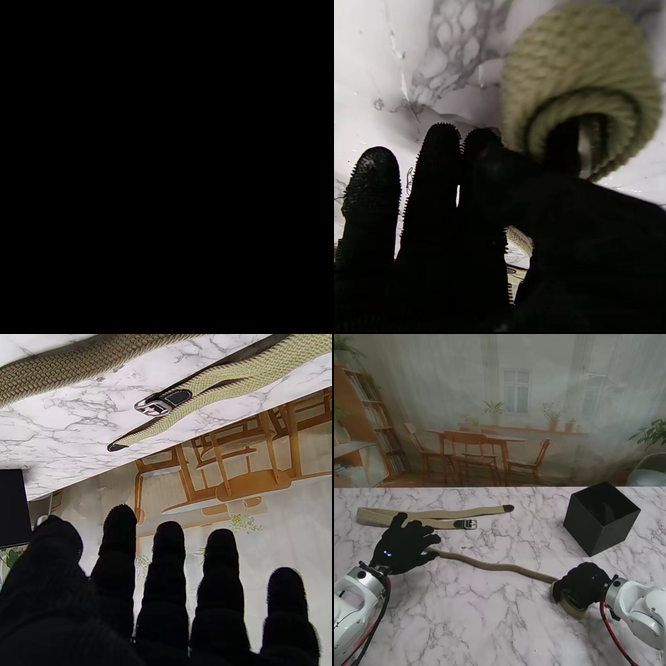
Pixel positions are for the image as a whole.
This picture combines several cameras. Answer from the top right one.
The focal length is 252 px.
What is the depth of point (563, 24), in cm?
7.4
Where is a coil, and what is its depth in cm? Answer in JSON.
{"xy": [582, 88], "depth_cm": 8.1}
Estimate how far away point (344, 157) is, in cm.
16.2
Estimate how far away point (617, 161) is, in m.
0.109
